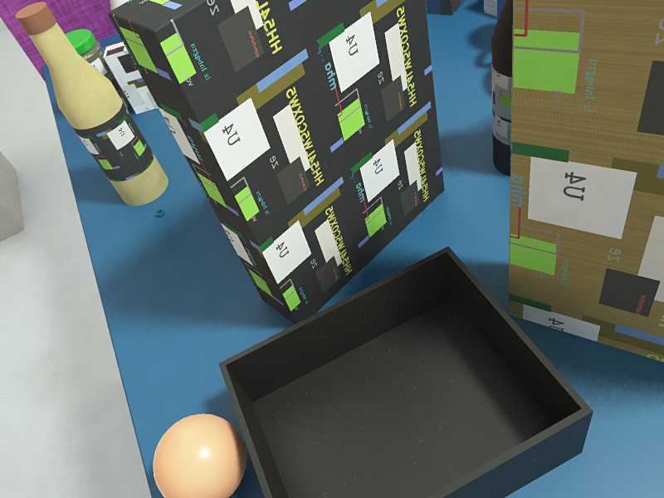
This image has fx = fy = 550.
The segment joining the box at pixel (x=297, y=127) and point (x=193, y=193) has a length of 31 centimeters.
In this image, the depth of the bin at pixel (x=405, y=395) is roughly 43 centimeters.
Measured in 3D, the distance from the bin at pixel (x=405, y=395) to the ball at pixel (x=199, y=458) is 16 centimeters.
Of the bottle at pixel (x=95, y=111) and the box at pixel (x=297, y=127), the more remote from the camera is the bottle.
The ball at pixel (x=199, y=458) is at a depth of 37 centimeters.
